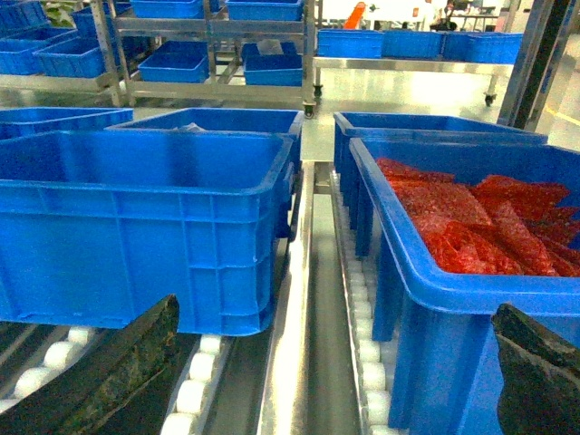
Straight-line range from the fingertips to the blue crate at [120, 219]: 29 centimeters.
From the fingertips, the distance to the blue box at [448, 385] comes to 18 centimeters.
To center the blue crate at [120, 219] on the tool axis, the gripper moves 17 centimeters to the left and 9 centimeters down.
